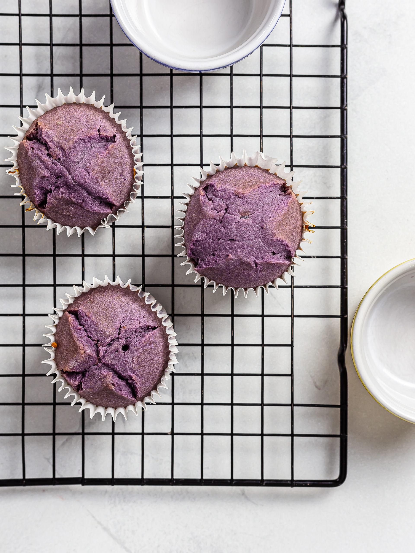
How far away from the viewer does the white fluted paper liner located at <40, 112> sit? 28.0 cm
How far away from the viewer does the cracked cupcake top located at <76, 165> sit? 26.0 cm
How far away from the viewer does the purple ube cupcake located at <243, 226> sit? 25.6 cm
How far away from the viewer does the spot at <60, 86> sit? 30.1 cm
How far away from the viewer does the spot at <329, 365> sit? 31.4 cm
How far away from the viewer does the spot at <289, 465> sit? 31.2 cm
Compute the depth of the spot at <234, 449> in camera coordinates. 31.1 cm
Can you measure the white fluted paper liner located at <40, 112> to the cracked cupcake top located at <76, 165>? 4.3 cm
